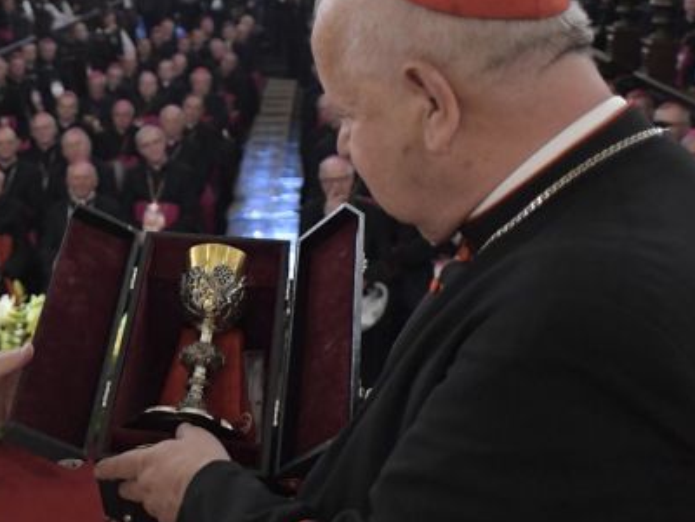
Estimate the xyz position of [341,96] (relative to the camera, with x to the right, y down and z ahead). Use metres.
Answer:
(-0.01, -0.22, 1.35)

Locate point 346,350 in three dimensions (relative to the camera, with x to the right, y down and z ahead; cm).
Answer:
(-1, 19, 214)

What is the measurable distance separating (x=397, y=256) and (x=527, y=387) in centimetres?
467

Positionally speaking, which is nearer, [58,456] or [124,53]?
[58,456]

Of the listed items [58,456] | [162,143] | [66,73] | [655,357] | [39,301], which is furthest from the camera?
[66,73]

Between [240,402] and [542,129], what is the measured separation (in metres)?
1.37

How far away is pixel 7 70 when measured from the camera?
39.9ft

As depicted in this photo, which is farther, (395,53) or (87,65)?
(87,65)

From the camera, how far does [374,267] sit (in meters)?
5.67

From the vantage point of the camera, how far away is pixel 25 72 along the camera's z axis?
494 inches

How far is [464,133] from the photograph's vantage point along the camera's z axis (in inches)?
52.7

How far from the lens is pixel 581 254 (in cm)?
121

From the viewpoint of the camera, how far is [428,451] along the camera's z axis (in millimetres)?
1190

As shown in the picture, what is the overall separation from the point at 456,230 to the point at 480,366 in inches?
12.5

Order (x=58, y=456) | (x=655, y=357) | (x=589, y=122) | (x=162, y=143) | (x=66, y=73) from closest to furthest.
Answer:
(x=655, y=357) → (x=589, y=122) → (x=58, y=456) → (x=162, y=143) → (x=66, y=73)

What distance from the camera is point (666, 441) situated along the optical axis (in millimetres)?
1156

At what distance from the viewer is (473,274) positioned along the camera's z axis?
4.44ft

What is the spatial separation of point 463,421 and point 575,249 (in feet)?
0.79

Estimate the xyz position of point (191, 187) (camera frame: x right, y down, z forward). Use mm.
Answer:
(-1254, -596, 8004)

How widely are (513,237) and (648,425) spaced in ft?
1.00

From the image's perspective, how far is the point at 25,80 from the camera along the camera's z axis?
12027 millimetres

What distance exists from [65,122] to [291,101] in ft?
26.4

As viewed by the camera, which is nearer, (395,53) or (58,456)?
(395,53)
